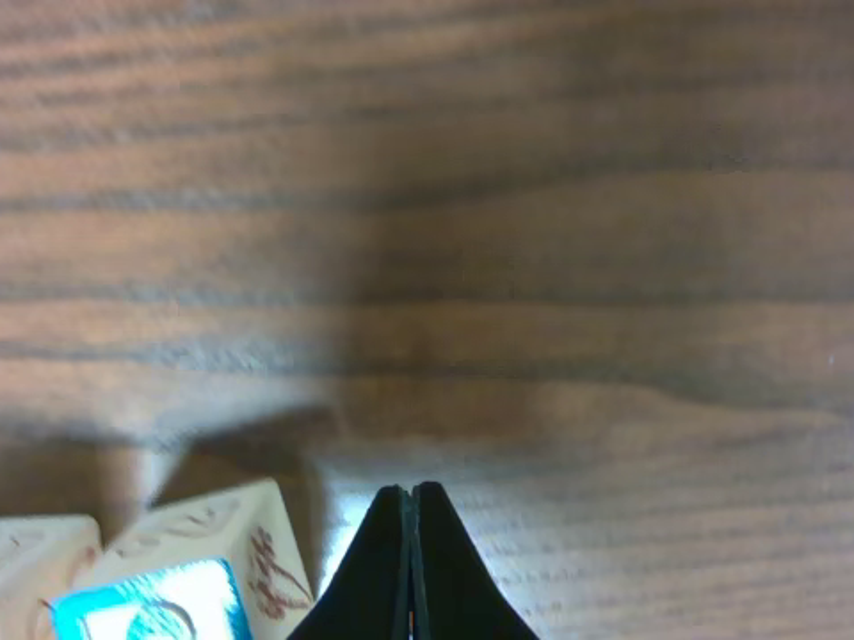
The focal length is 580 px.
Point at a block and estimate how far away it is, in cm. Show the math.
Location: (207, 548)
Endpoints: (54, 612), (298, 553)
Size in pixels = √((298 − 54)² + (612 − 553)²) = 251 px
Actual size ≈ 4.1 cm
Depth = focal length × actual size / size in pixels = 580 × 4.1 / 251 = 9.5 cm
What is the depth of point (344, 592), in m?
0.06
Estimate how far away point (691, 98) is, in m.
0.10
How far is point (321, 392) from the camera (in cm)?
11.3
